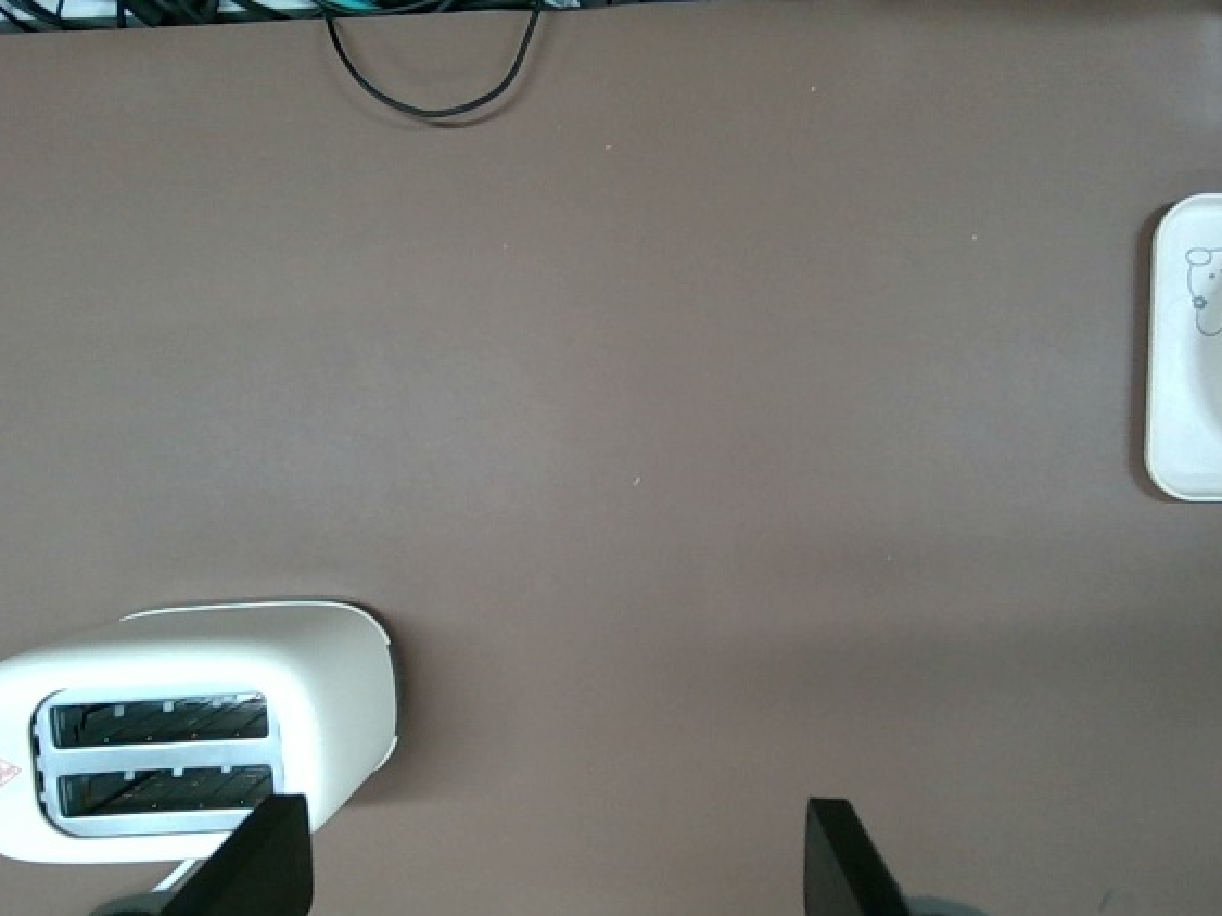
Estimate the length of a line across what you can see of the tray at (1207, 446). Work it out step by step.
Actual size ≈ 22.2 cm
Edges: (1221, 194), (1221, 500)
Apparent size = 500 - 194 = 306 px
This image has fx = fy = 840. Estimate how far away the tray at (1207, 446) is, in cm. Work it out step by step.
Distance = focal length × actual size / apparent size = 840 × 22.2 / 306 = 60.9 cm
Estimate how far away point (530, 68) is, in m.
0.614
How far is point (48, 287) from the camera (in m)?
0.630
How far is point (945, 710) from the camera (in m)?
0.633
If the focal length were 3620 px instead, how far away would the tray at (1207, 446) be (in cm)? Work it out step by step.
Distance = focal length × actual size / apparent size = 3620 × 22.2 / 306 = 262.6 cm
